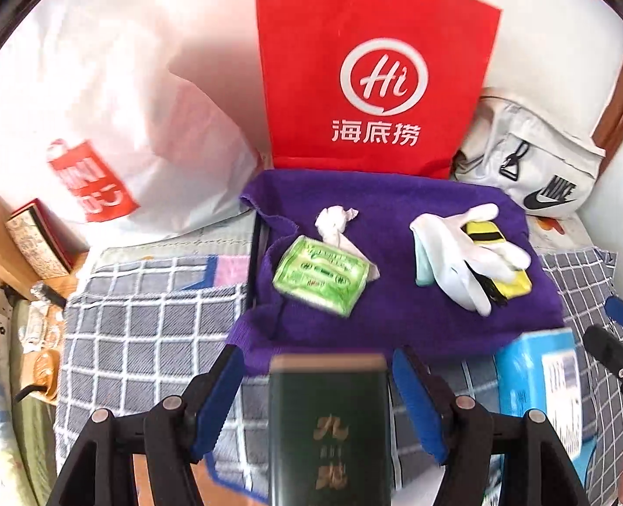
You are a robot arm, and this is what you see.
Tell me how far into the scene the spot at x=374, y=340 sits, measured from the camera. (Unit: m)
0.226
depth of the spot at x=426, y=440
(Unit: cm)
6.4
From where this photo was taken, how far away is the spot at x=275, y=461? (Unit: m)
0.126
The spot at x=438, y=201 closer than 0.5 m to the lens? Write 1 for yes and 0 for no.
1
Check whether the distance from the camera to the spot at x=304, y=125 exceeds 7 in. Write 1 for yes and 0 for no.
1
